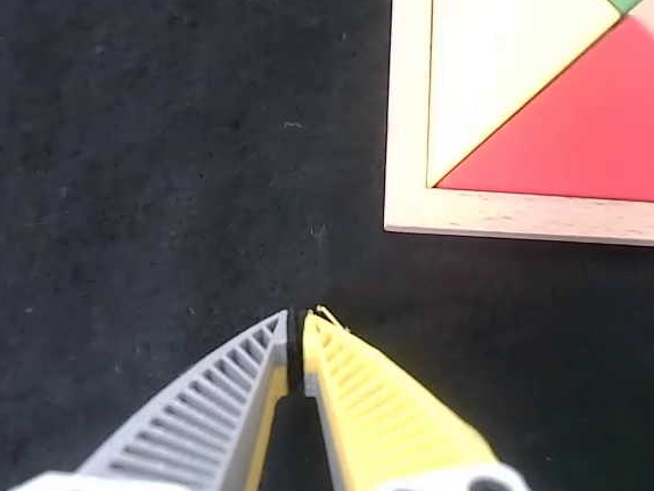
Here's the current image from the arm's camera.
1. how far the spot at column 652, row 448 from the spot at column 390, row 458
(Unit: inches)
3.4 inches
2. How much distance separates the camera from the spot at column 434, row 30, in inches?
5.6 inches
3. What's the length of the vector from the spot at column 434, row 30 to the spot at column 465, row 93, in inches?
0.8 inches
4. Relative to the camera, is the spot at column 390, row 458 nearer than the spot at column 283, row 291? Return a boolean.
true
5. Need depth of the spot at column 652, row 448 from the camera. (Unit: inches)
5.1 inches
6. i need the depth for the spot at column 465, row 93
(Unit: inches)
5.5 inches
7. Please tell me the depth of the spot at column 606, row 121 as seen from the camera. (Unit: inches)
5.4 inches
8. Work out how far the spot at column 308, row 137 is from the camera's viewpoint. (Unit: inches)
5.5 inches
